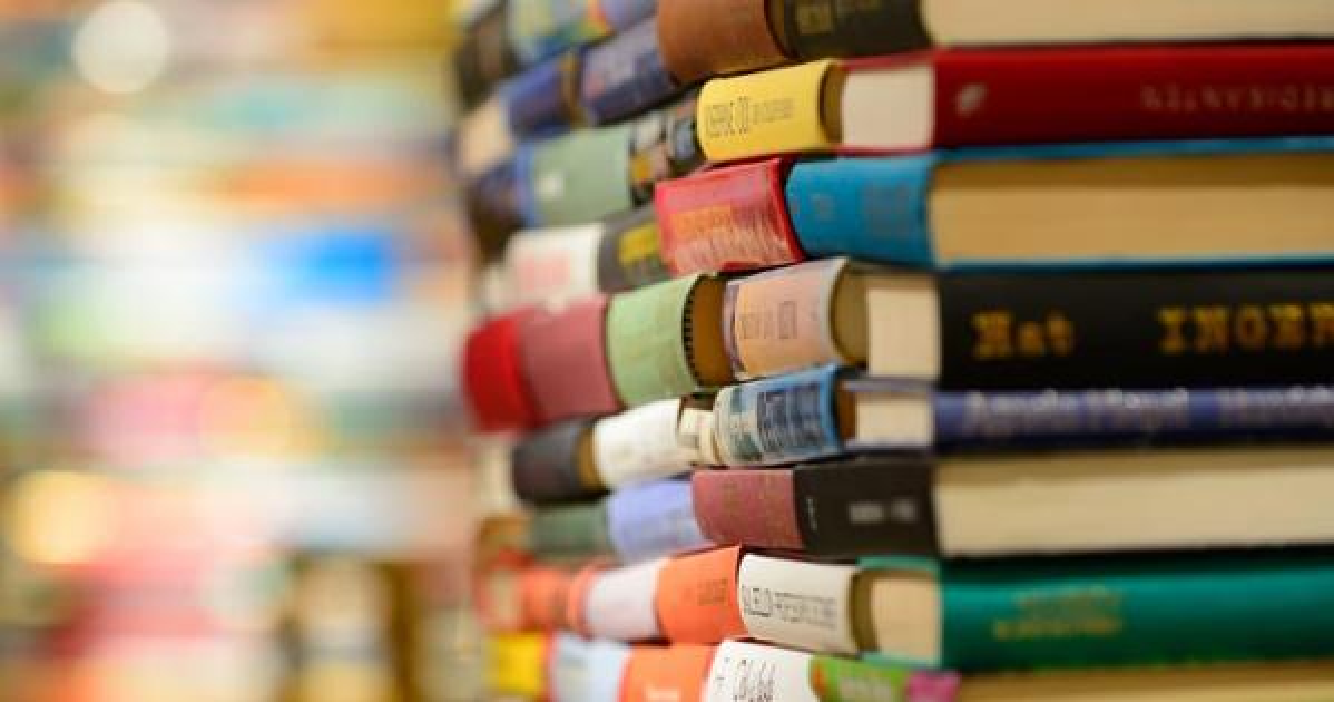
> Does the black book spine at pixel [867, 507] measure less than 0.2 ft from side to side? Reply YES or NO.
YES
